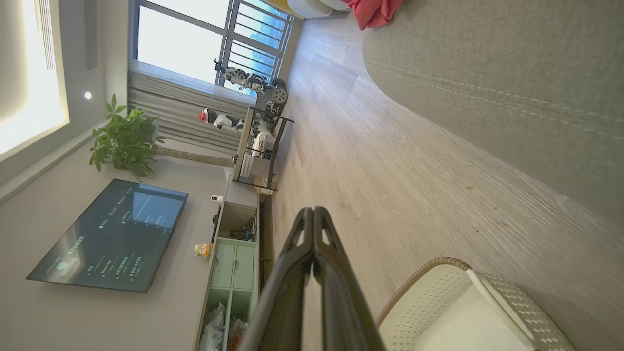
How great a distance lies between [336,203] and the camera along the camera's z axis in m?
1.155

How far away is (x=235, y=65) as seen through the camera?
3603 mm

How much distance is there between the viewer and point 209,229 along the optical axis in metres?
2.437

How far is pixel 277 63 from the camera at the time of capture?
11.868 ft

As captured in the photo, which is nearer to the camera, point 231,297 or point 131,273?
point 231,297

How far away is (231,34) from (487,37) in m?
3.929

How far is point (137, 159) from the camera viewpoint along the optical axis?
121.38 inches

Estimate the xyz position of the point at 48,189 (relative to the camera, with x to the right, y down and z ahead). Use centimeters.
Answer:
(-265.9, 14.1, 235.5)

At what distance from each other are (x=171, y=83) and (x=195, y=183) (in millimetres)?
1517

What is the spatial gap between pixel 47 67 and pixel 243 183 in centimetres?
245.9

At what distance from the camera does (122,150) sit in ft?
9.766

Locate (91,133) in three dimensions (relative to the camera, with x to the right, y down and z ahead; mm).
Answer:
(-2953, -573, 3191)

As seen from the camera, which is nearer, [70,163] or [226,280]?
[226,280]

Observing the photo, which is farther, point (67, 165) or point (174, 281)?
point (67, 165)

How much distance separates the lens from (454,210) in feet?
1.849

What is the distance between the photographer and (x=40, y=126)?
2.504 m

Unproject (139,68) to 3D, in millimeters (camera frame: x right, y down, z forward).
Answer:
(-2370, -1477, 3293)

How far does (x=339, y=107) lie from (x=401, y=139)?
654 millimetres

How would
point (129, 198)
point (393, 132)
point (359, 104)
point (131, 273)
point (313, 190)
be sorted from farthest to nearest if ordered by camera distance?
point (129, 198) > point (131, 273) > point (313, 190) > point (359, 104) > point (393, 132)

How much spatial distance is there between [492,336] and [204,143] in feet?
12.888

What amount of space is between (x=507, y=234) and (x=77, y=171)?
3.778 meters

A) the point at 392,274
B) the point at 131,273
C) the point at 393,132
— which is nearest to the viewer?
the point at 392,274

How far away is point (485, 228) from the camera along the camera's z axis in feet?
1.598
